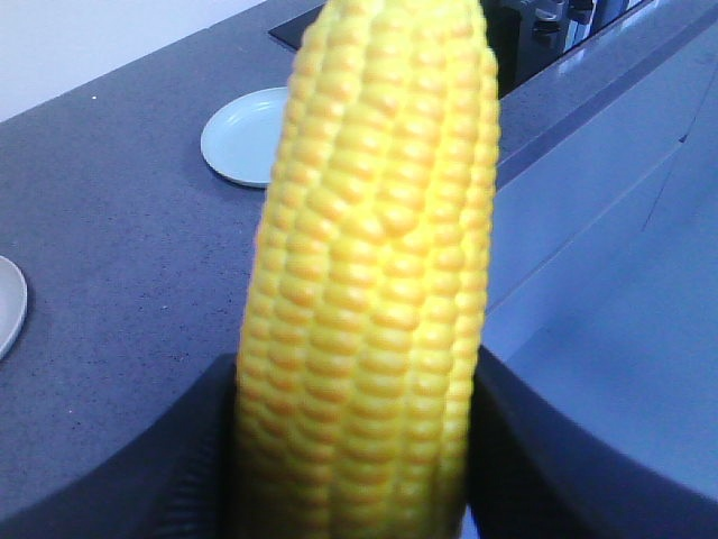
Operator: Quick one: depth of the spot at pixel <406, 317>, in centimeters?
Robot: Looks like 9.2 centimeters.
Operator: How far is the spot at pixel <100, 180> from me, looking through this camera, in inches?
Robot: It's 29.2 inches away.
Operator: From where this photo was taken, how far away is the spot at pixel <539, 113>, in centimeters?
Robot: It's about 72.6 centimeters away.
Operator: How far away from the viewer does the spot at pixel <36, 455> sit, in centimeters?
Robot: It's about 49.9 centimeters away.
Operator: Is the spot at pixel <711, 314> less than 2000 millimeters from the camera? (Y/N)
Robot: Y
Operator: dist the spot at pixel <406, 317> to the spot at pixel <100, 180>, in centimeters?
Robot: Approximately 73.7 centimeters.
